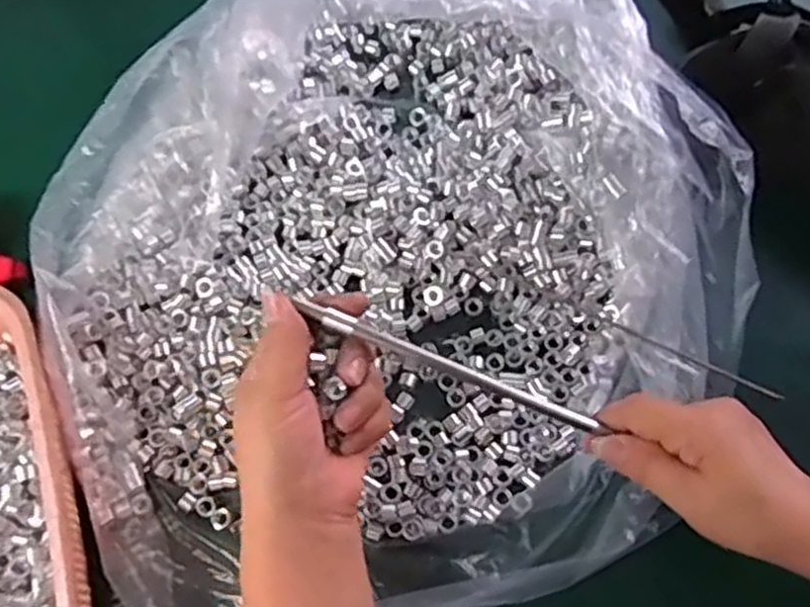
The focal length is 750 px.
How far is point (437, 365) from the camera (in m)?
0.406
